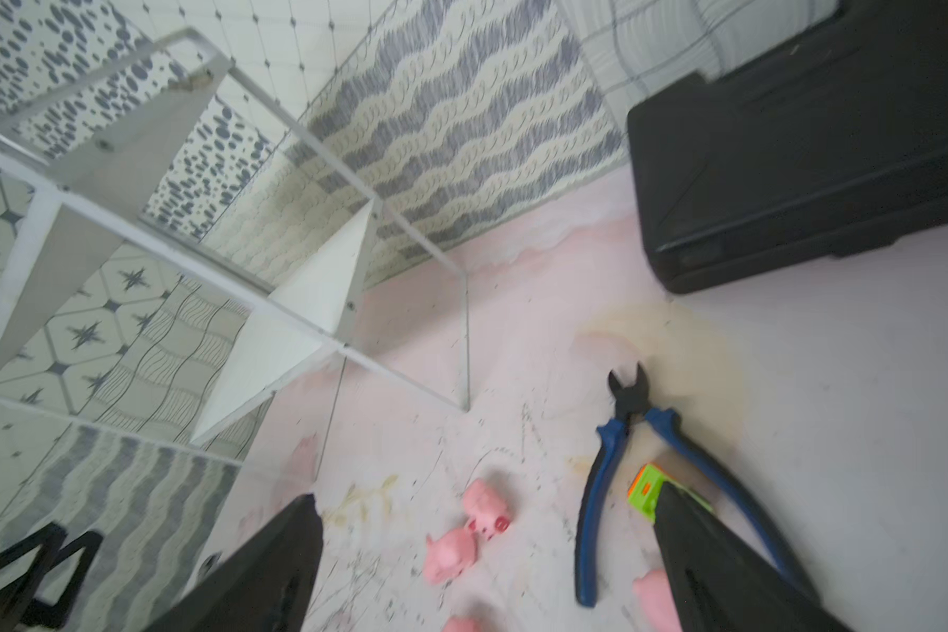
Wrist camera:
- Hit the green car at pixel column 645, row 490 from its right side, as seen in the image: would it move toward the picture's middle?
= yes
- Would a small rightward step of the gripper, as seen by the wrist camera, shrink its side-to-side gap to the green car at pixel column 645, row 490?
= yes
